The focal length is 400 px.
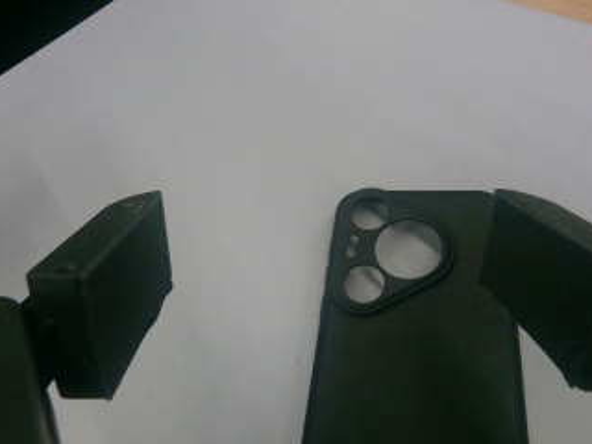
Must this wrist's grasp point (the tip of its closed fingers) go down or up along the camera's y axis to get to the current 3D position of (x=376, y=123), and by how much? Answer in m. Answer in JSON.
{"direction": "up", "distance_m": 0.064}

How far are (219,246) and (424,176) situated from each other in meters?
0.113

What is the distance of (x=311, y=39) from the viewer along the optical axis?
292mm

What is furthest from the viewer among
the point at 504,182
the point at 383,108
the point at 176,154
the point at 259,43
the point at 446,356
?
the point at 259,43

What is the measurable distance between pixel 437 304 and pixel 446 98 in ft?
0.422

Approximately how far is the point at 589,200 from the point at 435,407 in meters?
0.117

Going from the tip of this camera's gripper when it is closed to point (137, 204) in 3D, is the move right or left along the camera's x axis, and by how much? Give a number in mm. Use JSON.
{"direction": "left", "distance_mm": 45}

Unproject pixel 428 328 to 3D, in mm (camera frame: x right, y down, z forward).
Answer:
(52, 42, 158)

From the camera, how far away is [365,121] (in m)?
0.237

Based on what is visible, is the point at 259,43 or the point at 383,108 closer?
the point at 383,108

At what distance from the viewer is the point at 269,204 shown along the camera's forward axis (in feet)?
0.728

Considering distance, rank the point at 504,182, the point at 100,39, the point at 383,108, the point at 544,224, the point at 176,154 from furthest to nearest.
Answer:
the point at 100,39
the point at 176,154
the point at 383,108
the point at 504,182
the point at 544,224

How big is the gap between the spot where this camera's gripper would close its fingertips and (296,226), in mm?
98

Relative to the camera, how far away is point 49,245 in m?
0.248

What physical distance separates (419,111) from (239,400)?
0.587 ft

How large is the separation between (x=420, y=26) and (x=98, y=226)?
0.860 ft

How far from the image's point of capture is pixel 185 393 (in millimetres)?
178

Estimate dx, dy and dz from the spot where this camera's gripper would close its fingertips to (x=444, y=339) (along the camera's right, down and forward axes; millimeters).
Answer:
(48, 39, 42)

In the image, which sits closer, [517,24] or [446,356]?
[446,356]

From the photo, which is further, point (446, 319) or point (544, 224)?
point (446, 319)

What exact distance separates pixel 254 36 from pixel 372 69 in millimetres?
108

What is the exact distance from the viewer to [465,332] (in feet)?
0.504

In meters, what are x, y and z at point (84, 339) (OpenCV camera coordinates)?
(-0.036, 0.020, 0.069)

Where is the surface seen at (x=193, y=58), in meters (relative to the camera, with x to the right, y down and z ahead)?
(-0.081, -0.129, 0.317)

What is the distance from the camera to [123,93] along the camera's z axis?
31.5cm

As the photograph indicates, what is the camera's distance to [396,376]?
0.151 metres

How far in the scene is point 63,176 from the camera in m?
0.280
